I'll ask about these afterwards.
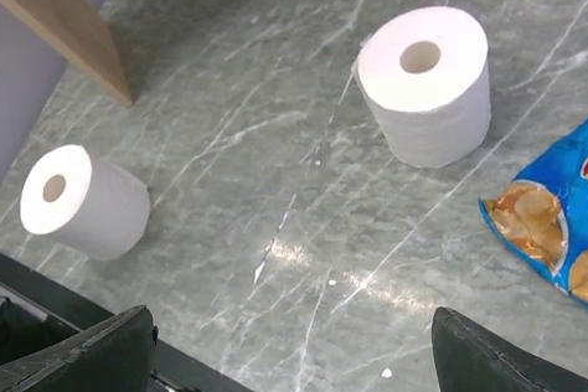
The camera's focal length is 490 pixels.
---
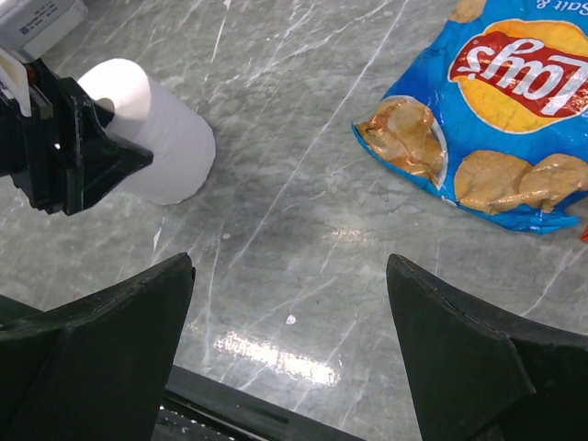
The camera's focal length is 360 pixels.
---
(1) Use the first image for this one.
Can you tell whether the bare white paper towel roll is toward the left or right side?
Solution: Right.
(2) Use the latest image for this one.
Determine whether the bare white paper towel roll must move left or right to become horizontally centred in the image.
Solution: Right.
